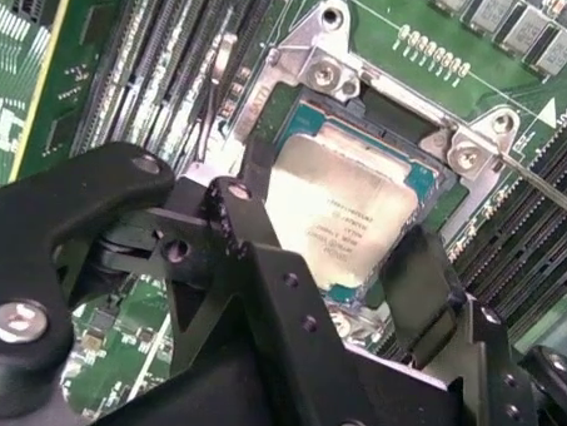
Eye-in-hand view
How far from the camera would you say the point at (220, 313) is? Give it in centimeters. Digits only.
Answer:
9.5
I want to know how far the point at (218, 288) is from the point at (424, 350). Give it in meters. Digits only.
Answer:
0.056
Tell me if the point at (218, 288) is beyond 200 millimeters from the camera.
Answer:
no
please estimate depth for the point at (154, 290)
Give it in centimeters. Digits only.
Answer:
17.5
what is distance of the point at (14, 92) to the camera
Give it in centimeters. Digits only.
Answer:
14.6
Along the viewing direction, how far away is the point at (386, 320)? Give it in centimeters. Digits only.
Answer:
17.0
